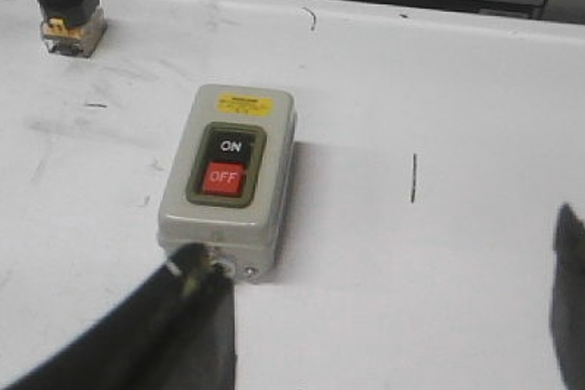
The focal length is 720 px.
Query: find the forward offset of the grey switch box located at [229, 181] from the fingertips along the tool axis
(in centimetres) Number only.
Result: 22.5
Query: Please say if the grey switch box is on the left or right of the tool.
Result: left
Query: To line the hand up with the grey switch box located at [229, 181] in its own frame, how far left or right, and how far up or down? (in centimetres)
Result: left: 7.7 and down: 9.8
